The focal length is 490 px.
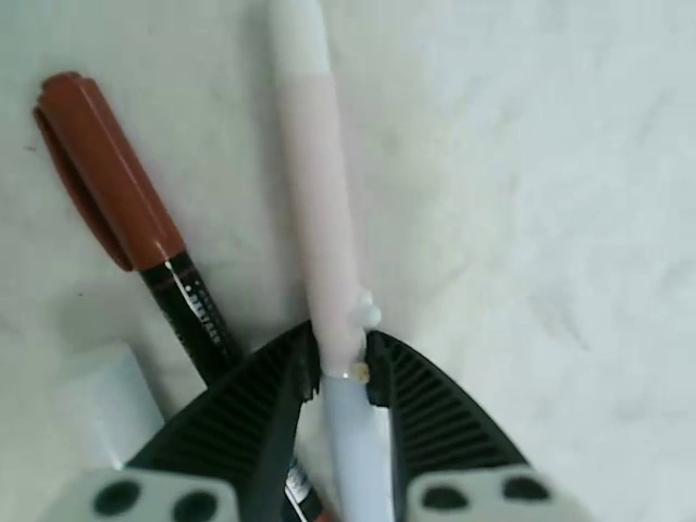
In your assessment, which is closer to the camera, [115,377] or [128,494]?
[128,494]

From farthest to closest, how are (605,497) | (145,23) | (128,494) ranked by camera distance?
(605,497)
(145,23)
(128,494)

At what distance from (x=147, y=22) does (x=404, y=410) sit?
0.328 feet

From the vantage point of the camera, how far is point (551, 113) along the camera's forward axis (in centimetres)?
11.5

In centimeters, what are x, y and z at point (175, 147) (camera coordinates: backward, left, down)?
(-11.7, 4.3, -2.7)

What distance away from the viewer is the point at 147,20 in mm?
108

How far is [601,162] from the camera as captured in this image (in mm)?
120

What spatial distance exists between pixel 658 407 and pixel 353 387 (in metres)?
0.093

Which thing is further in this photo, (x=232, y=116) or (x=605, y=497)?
(x=605, y=497)

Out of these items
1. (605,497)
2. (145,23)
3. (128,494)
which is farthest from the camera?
(605,497)

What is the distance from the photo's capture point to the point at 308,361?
0.119m

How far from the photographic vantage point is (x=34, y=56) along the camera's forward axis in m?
0.108

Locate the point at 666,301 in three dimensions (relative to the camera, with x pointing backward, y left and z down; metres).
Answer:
(-0.135, -0.085, 0.011)

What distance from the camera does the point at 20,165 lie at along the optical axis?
0.115 m

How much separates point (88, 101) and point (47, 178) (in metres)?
0.024

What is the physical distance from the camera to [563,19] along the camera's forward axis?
110 millimetres

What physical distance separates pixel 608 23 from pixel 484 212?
0.163 ft

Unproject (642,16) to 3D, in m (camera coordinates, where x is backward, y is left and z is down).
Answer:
(-0.111, -0.064, -0.056)

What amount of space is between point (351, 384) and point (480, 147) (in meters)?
0.067

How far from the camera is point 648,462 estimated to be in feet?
0.498

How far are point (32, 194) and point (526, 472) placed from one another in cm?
12.3

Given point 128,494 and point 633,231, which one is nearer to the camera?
point 128,494

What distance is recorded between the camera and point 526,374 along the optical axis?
0.137m
